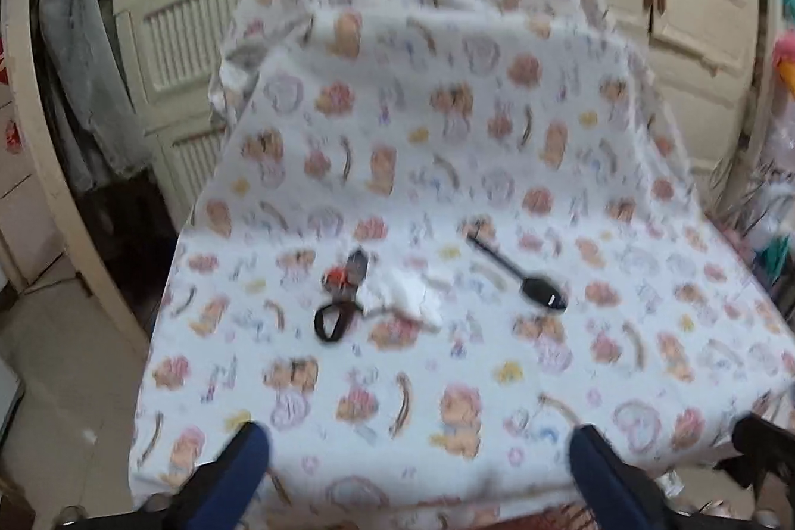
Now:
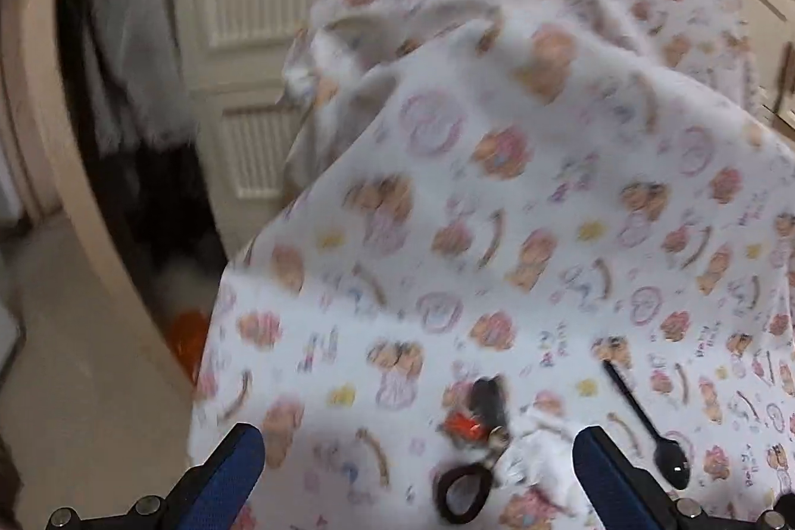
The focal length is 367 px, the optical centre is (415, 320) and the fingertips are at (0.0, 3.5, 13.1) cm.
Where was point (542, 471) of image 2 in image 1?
[394, 291]
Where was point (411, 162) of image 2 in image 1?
[276, 120]
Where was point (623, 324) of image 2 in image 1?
[483, 207]
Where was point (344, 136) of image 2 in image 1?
[238, 120]
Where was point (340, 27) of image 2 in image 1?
[236, 54]
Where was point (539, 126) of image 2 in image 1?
[354, 75]
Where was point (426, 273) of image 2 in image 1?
[307, 195]
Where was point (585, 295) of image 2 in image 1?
[437, 188]
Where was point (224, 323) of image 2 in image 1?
[178, 263]
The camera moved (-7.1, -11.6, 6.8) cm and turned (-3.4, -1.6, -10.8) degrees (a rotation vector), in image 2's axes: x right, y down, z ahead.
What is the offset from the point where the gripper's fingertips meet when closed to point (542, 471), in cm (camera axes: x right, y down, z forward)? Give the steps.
Match in image 1: (394, 291)
Lens distortion: too large to triangulate
Depth by eye ≈ 17.6 cm
Right of the camera ≈ 6.8 cm
Down from the camera ≈ 8.1 cm
From the fingertips = (right, down, depth) - fingertips = (6.8, 8.1, 17.6) - (0.0, 3.5, 13.1) = (6.8, 4.6, 4.5) cm
Is that point where the fingertips would close? no
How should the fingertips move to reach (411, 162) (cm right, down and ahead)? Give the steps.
Match in image 1: (276, 120)
Lens distortion: too large to triangulate
Depth by eye ≈ 17.9 cm
Right of the camera ≈ -0.2 cm
Down from the camera ≈ -8.3 cm
From the fingertips = (right, down, depth) - fingertips = (-0.2, -8.3, 17.9) - (0.0, 3.5, 13.1) = (-0.2, -11.8, 4.8) cm
Is that point where the fingertips would close? no
